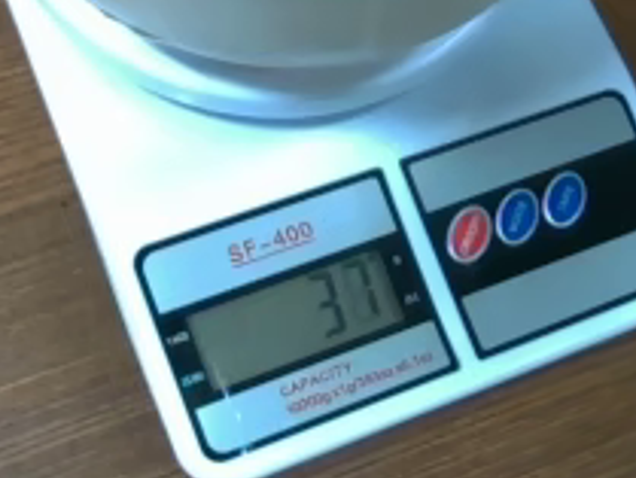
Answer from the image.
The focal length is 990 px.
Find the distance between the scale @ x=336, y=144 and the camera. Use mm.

257 mm

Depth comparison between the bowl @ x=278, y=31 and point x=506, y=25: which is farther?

point x=506, y=25

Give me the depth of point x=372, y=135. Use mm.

260 mm

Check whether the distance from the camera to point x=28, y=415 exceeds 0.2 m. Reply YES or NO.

YES

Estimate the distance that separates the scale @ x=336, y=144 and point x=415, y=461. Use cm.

8.5 cm

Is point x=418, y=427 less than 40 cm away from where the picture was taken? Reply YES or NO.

YES

